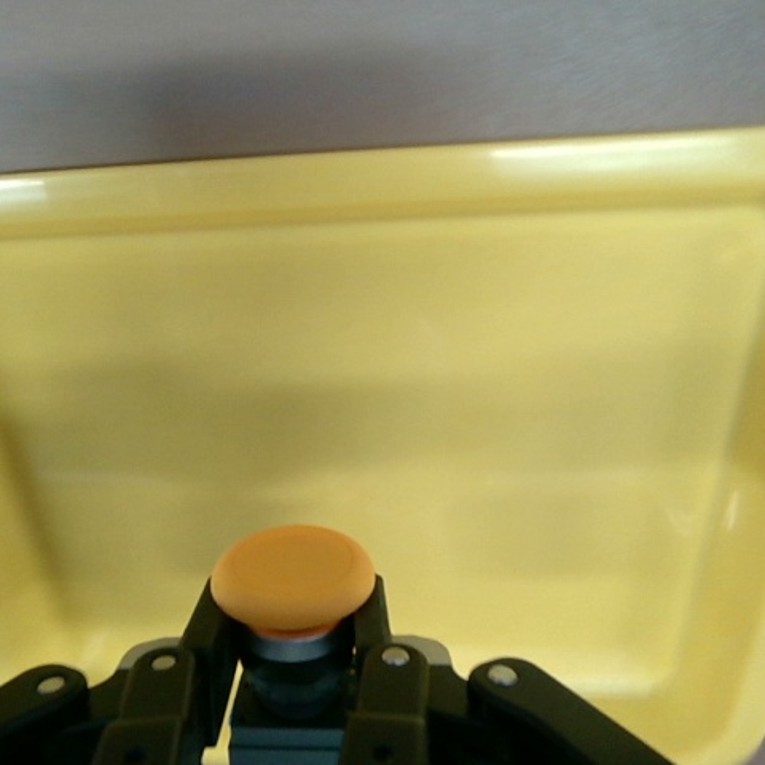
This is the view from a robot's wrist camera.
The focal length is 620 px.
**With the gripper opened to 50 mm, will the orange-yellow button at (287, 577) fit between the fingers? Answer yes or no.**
Yes

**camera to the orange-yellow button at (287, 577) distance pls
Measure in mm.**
About 144 mm from the camera.

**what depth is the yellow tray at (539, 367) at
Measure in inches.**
Maybe 8.4 in.

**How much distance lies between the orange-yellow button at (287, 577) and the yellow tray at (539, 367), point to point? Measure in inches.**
They're about 4.7 in apart.

